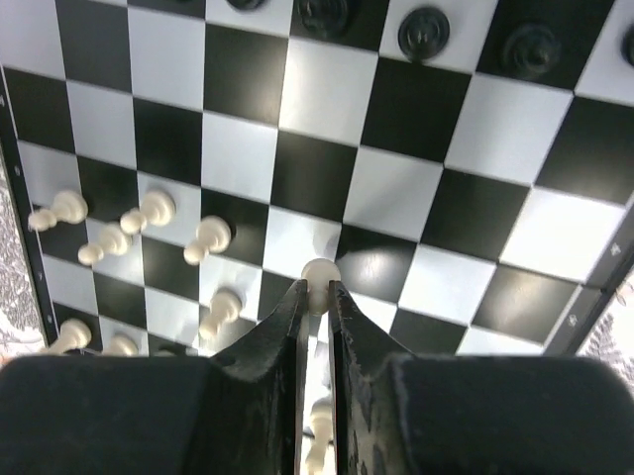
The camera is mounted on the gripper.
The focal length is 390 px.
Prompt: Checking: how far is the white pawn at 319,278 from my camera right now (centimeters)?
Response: 15.1cm

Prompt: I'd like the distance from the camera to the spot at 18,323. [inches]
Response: 10.7in

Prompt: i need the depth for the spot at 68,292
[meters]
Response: 0.219m

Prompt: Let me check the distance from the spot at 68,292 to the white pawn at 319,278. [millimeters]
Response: 160mm

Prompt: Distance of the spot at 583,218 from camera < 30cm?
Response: yes

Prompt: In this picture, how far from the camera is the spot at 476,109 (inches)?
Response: 5.1in

